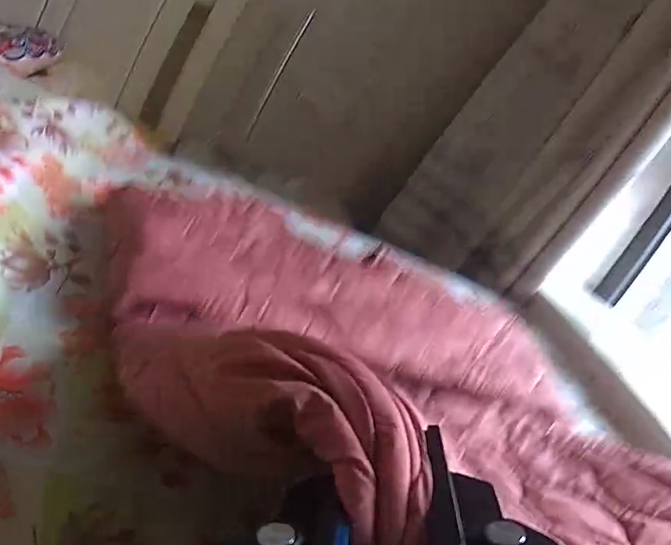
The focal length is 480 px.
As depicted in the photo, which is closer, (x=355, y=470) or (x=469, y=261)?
(x=355, y=470)

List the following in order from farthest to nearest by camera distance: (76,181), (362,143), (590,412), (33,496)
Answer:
(362,143), (590,412), (76,181), (33,496)

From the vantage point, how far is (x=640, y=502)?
0.585ft

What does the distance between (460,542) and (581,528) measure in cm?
13.4

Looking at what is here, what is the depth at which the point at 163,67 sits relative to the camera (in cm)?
114.3

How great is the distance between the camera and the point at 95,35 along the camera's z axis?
1.05 metres

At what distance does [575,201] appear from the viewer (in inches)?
33.12

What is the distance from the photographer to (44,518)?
0.18 m

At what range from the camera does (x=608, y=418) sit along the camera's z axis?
65.7 cm

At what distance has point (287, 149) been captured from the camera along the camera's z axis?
136.8 cm

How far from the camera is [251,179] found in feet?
3.96

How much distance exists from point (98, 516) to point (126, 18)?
123.5cm

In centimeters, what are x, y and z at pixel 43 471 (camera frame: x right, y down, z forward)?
(-15.6, 9.7, 20.2)

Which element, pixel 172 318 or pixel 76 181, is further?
pixel 76 181

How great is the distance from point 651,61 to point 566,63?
26.1cm

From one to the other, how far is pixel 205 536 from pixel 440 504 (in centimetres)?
18.0

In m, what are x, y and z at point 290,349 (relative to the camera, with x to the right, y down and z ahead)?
(-0.012, 0.021, 0.129)

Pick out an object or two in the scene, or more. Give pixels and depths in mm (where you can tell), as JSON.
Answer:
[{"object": "pink quilted coat", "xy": [394, 311], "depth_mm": 258}, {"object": "curtain", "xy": [590, 84], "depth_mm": 938}, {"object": "patterned pillow", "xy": [0, 42]}]
